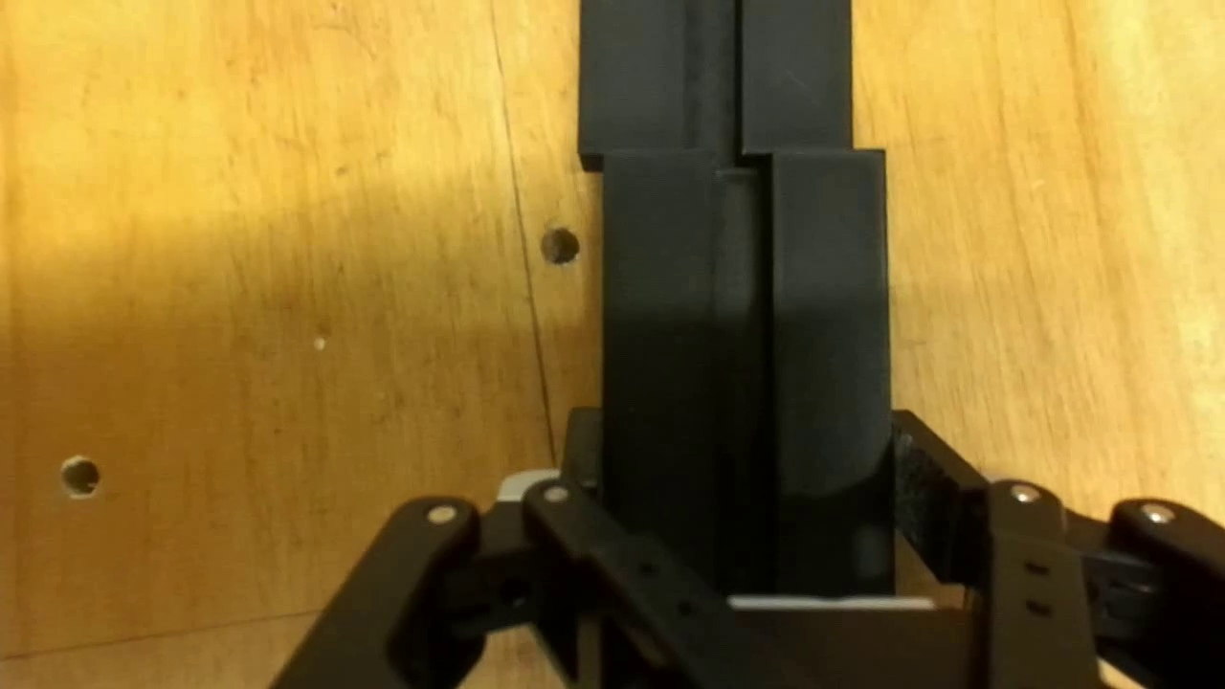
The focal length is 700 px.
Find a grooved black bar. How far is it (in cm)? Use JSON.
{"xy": [831, 295], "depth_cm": 14.6}
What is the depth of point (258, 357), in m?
0.18
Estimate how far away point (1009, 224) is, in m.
0.17
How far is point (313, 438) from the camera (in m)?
0.17
